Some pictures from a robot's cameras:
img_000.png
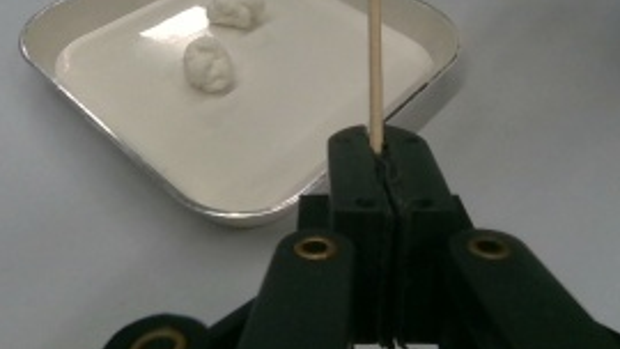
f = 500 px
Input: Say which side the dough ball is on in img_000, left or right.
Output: left
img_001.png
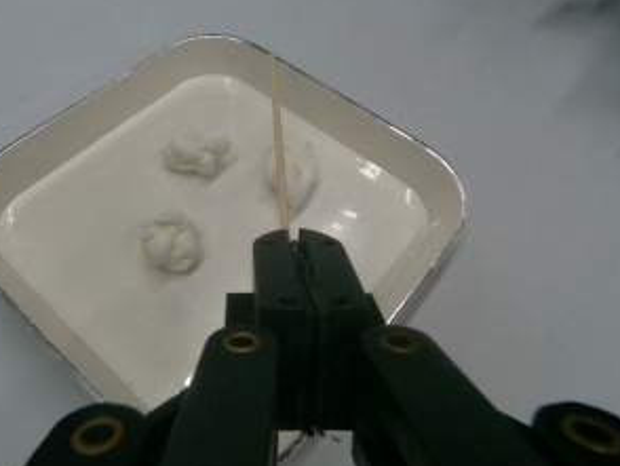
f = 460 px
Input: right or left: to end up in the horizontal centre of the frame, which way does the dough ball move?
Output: right
